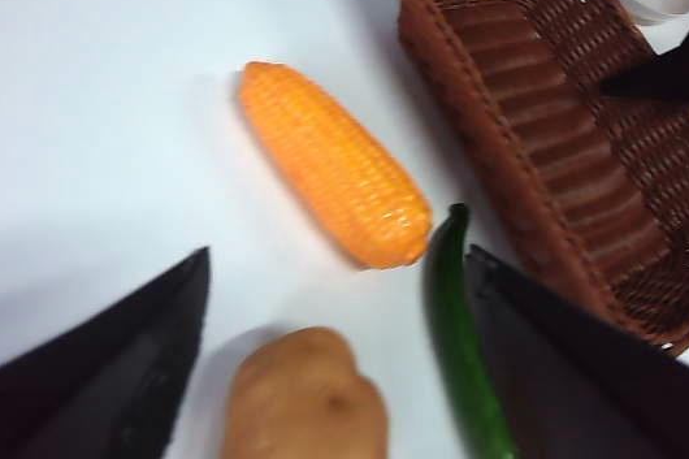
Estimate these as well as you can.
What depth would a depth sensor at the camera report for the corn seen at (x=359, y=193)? approximately 29.1 centimeters
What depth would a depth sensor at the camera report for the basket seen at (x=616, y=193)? approximately 41.0 centimeters
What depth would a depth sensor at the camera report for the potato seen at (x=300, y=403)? approximately 21.4 centimeters
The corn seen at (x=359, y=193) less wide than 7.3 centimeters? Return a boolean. true
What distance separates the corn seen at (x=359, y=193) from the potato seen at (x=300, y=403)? approximately 10.7 centimeters
